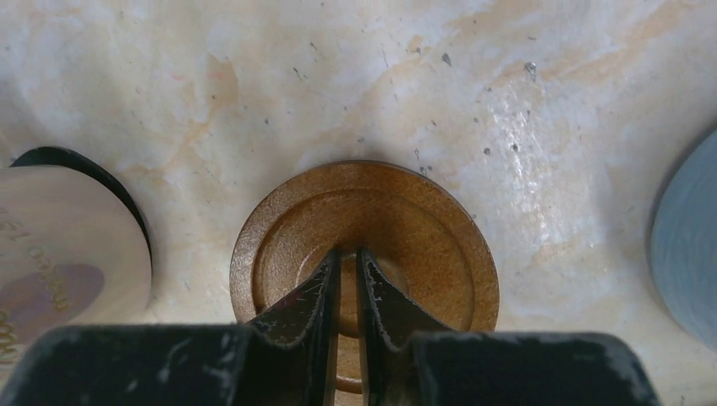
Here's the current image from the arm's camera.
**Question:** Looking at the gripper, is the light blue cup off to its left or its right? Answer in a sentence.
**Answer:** Compared with the jaws, the light blue cup is off to the right.

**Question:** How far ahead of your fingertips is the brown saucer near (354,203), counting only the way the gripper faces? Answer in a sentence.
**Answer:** The approach-axis offset between the TCP and the brown saucer is 1.2 cm.

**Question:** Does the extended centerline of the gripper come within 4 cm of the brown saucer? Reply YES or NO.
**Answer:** YES.

